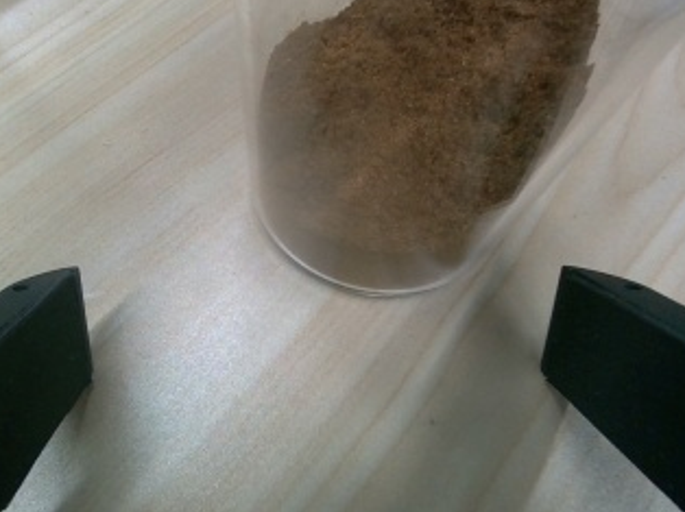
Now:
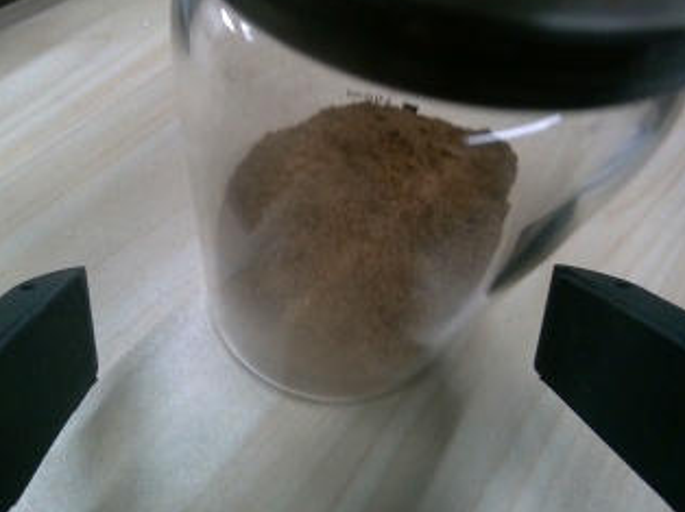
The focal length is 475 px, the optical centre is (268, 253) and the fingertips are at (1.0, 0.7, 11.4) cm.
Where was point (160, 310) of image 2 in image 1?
[201, 212]
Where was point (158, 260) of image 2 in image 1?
[198, 163]
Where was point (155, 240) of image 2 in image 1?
[194, 145]
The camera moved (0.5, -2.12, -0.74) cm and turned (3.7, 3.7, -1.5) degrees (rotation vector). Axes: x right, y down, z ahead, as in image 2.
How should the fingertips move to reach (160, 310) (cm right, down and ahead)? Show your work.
Match in image 1: (201, 212)
Lens distortion: small
Without the rotation = (201, 212) rotated by (-3.7, -3.7, 1.5) degrees = (170, 240)
Disparity in y = 240 − 310 = -70 px
Pixels from centre = 240 − 253 = -13 px
Depth = (focal length × move down − pixels from centre × move ahead) / disparity = (475 × (-2.12) − (-13) × (-0.74)) / (-70) = (-1007 − 9.62) / (-70) = -1016.62 / (-70) = 14.5 cm
Right of the camera = (x − centre x) × depth / focal length = (160 − 268) × 14.5 / 475 = -3.3 cm
Down from the camera = (y − centre y) × depth / focal length = (310 − 253) × 14.5 / 475 = 1.7 cm
Offset = (right, down, depth) − fingertips = (-3.3, 1.7, 14.5) − (1.0, 0.7, 11.4) = (-4.3, 1.0, 3.1) cm
Would the fingertips close on that exact spot? no
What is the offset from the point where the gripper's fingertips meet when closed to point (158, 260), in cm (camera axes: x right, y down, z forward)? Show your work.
Match in image 1: (198, 163)
Lens distortion: small
Without the rotation = (198, 163) rotated by (-3.7, -3.7, 1.5) degrees = (169, 191)
Disparity in y = 191 − 260 = -69 px
Pixels from centre = 191 − 253 = -62 px
Depth = (focal length × move down − pixels from centre × move ahead) / disparity = (475 × (-2.12) − (-62) × (-0.74)) / (-69) = (-1007 − 45.88) / (-69) = -1052.88 / (-69) = 15.3 cm
Right of the camera = (x − centre x) × depth / focal length = (158 − 268) × 15.3 / 475 = -3.5 cm
Down from the camera = (y − centre y) × depth / focal length = (260 − 253) × 15.3 / 475 = 0.2 cm
Offset = (right, down, depth) − fingertips = (-3.5, 0.2, 15.3) − (1.0, 0.7, 11.4) = (-4.5, -0.5, 3.9) cm
Would the fingertips close on that exact spot? no
